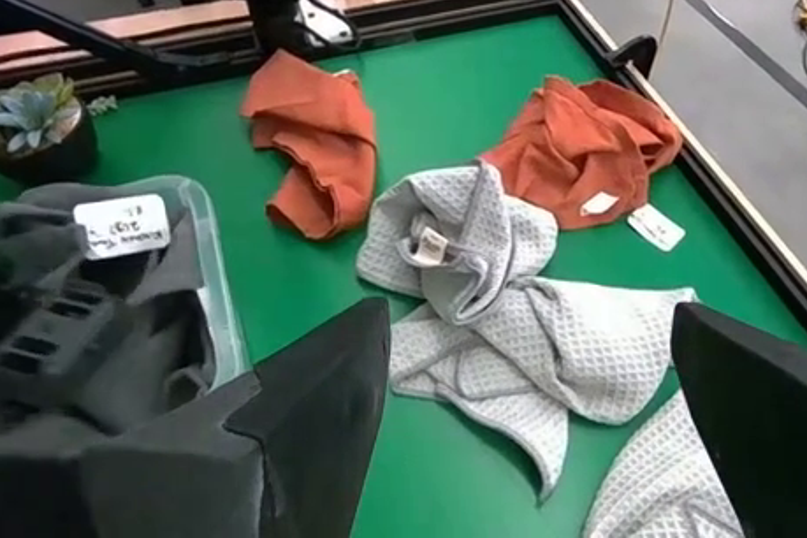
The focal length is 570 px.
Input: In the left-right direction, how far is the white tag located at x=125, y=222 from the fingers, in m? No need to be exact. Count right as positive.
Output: -0.23
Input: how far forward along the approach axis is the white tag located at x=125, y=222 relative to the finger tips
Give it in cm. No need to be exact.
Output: 23
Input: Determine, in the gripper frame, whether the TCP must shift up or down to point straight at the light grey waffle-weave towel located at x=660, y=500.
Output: down
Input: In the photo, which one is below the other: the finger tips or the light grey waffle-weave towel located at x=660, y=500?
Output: the light grey waffle-weave towel located at x=660, y=500
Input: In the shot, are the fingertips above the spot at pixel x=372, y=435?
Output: yes
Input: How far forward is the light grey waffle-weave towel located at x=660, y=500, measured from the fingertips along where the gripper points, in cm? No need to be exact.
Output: 20
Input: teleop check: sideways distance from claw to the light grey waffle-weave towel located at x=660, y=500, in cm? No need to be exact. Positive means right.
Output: 11
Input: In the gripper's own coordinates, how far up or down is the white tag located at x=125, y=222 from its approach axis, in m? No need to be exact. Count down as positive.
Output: 0.07
